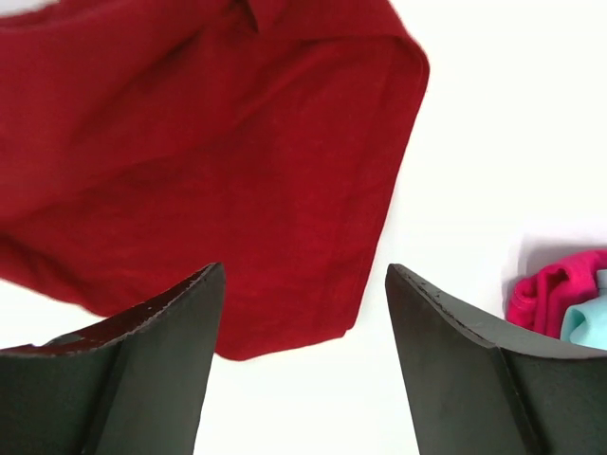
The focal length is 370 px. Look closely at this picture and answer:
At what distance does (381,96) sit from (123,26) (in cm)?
16.8

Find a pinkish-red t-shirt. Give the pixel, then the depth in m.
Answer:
(545, 297), 0.281 m

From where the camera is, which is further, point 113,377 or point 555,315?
point 555,315

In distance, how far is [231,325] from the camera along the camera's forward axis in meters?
0.283

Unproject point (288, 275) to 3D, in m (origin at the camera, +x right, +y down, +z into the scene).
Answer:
(-0.014, 0.034, 0.283)

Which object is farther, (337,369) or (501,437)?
(337,369)

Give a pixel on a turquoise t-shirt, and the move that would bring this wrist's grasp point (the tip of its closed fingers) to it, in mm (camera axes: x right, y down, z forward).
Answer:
(588,323), offset (194, 47, 102)

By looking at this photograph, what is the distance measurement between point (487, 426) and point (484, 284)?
0.845ft

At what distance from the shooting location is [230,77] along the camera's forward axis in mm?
247

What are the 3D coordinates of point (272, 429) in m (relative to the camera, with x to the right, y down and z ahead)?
(-0.029, 0.167, 0.307)

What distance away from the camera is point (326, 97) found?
264 mm

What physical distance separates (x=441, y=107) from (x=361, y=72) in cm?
6.6

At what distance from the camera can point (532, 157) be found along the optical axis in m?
0.289

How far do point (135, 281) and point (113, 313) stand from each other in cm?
2.8

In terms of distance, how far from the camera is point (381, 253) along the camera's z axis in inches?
11.41

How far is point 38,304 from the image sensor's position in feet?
0.893

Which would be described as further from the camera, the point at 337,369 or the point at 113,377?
the point at 337,369

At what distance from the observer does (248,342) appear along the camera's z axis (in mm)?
286

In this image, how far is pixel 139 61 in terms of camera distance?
0.189 meters
